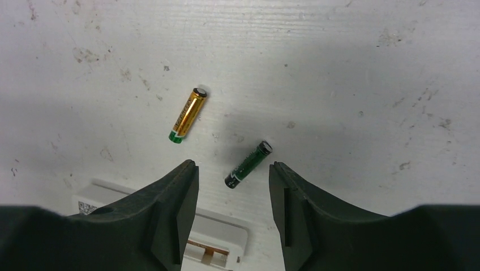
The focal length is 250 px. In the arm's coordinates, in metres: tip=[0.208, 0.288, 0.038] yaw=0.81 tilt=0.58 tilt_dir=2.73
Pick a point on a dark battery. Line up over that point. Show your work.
Dark battery: at (264, 149)
Going straight down, the gripper lands at: (243, 146)
Error right in the picture ~ 0.016 m
Error up in the picture ~ 0.002 m
Picture right, in the arm's axes = (cos(yaw), sin(yaw)) = (cos(0.81), sin(0.81)) = (0.689, 0.724)
Picture up, in the arm's axes = (-sin(yaw), cos(yaw)) = (-0.724, 0.689)
Move = error right * picture right + error up * picture up = 0.016 * (0.689, 0.724) + 0.002 * (-0.724, 0.689) = (0.010, 0.013) m
Target = tip + move = (0.208, 0.288) + (0.010, 0.013) = (0.218, 0.301) m
Length of the move = sqrt(0.010**2 + 0.013**2) = 0.016 m
Lined up before moving (within 0.02 m)? 0.016 < 0.02, so yes
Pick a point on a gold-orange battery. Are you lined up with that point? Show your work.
Gold-orange battery: at (197, 98)
Going straight down, the gripper lands at: (243, 146)
Error right in the picture ~ -0.030 m
Error up in the picture ~ 0.036 m
Picture right, in the arm's axes = (cos(yaw), sin(yaw)) = (cos(0.81), sin(0.81)) = (0.689, 0.724)
Picture up, in the arm's axes = (-sin(yaw), cos(yaw)) = (-0.724, 0.689)
Move = error right * picture right + error up * picture up = -0.030 * (0.689, 0.724) + 0.036 * (-0.724, 0.689) = (-0.047, 0.003) m
Target = tip + move = (0.208, 0.288) + (-0.047, 0.003) = (0.161, 0.291) m
Length of the move = sqrt((-0.047)**2 + 0.003**2) = 0.047 m
Lined up (within 0.02 m)? 0.047 >= 0.02, so no
